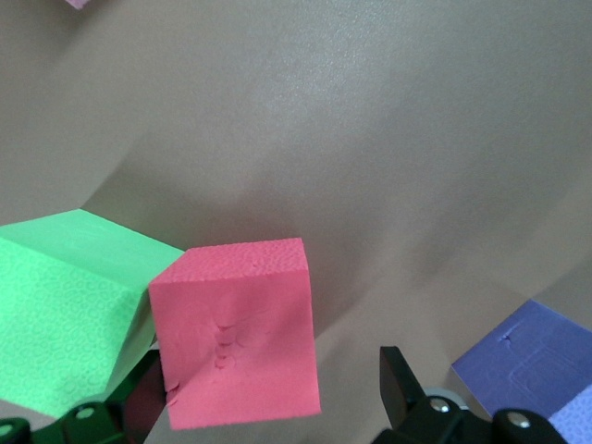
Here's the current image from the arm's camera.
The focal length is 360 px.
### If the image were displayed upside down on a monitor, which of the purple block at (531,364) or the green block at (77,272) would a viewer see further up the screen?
the purple block

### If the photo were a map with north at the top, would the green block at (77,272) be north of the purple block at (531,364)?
yes

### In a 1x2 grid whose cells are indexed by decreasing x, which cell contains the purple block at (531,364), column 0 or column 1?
column 0

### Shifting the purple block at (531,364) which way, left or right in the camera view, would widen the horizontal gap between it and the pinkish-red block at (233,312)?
right

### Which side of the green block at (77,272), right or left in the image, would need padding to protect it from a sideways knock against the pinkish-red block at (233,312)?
right

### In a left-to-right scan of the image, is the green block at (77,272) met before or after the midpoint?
before

